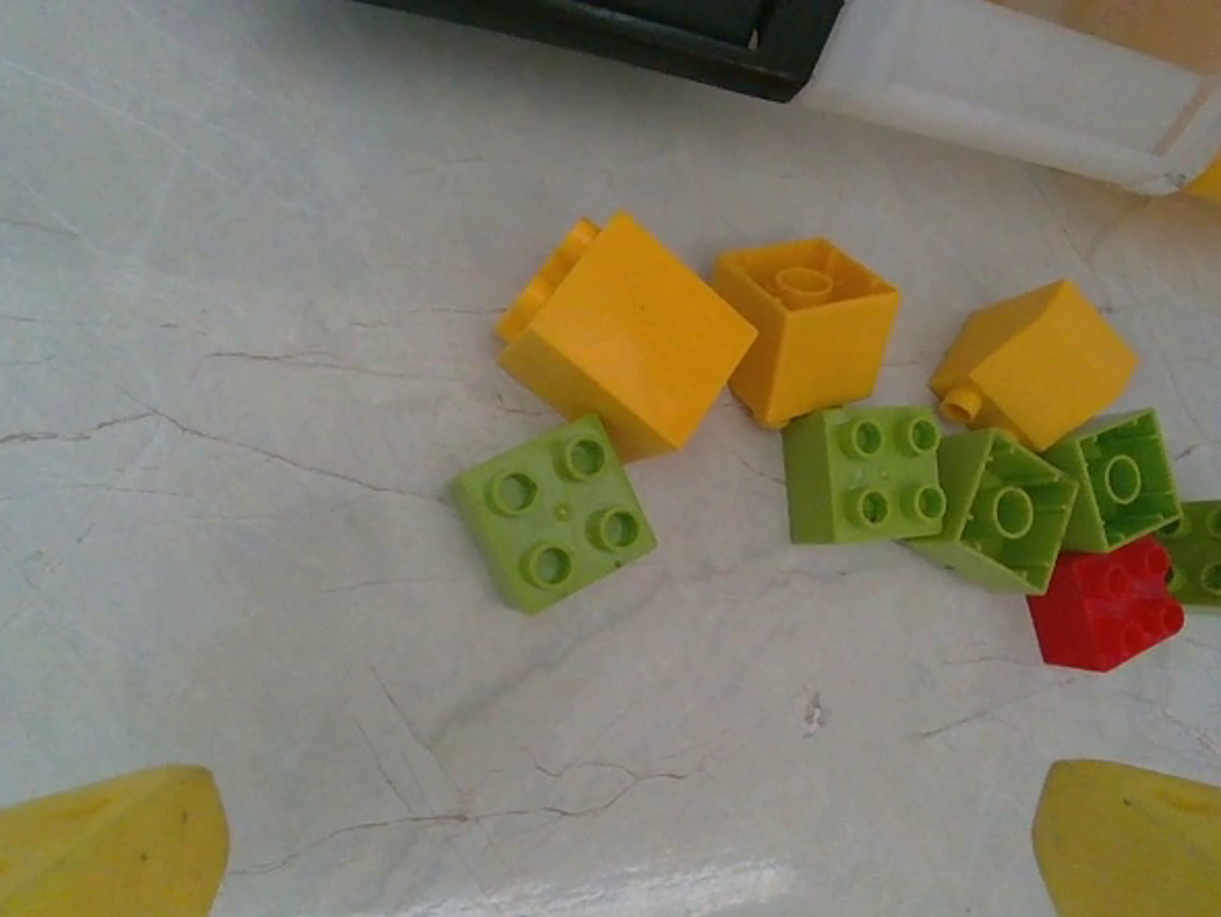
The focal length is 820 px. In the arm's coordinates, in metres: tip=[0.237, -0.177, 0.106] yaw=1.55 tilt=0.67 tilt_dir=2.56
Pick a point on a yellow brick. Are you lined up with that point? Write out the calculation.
Yellow brick: pixel (1035, 363)
Spot straight below the gripper: (467, 703)
Error right in the picture ≈ 0.136 m
Error up in the picture ≈ 0.079 m
Picture right, in the arm's axes = (cos(yaw), sin(yaw)) = (cos(1.55), sin(1.55)) = (0.021, 1.000)
Picture up, in the arm's axes = (-sin(yaw), cos(yaw)) = (-1.000, 0.021)
Move = error right × picture right + error up × picture up = 0.136 × (0.021, 1.000) + 0.079 × (-1.000, 0.021) = (-0.076, 0.138) m
New position = tip + move = (0.237, -0.177) + (-0.076, 0.138) = (0.161, -0.039) m
Length of the move = √((-0.076)² + 0.138²) = 0.158 m
Lined up (within 0.02 m)? 0.158 ≥ 0.02, so no
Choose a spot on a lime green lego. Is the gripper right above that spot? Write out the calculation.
Lime green lego: pixel (553, 512)
Spot straight below the gripper: (467, 703)
Error right in the picture ≈ 0.013 m
Error up in the picture ≈ 0.039 m
Picture right, in the arm's axes = (cos(yaw), sin(yaw)) = (cos(1.55), sin(1.55)) = (0.021, 1.000)
Picture up, in the arm's axes = (-sin(yaw), cos(yaw)) = (-1.000, 0.021)
Move = error right × picture right + error up × picture up = 0.013 × (0.021, 1.000) + 0.039 × (-1.000, 0.021) = (-0.039, 0.014) m
New position = tip + move = (0.237, -0.177) + (-0.039, 0.014) = (0.198, -0.163) m
Length of the move = √((-0.039)² + 0.014²) = 0.041 m
Lined up (within 0.02 m)? 0.041 ≥ 0.02, so no
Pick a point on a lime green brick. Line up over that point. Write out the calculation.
Lime green brick: pixel (861, 464)
Spot straight below the gripper: (467, 703)
Error right in the picture ≈ 0.088 m
Error up in the picture ≈ 0.052 m
Picture right, in the arm's axes = (cos(yaw), sin(yaw)) = (cos(1.55), sin(1.55)) = (0.021, 1.000)
Picture up, in the arm's axes = (-sin(yaw), cos(yaw)) = (-1.000, 0.021)
Move = error right × picture right + error up × picture up = 0.088 × (0.021, 1.000) + 0.052 × (-1.000, 0.021) = (-0.050, 0.089) m
New position = tip + move = (0.237, -0.177) + (-0.050, 0.089) = (0.187, -0.088) m
Length of the move = √((-0.050)² + 0.089²) = 0.102 m
Lined up before the move (within 0.02 m)? 0.102 ≥ 0.02, so no
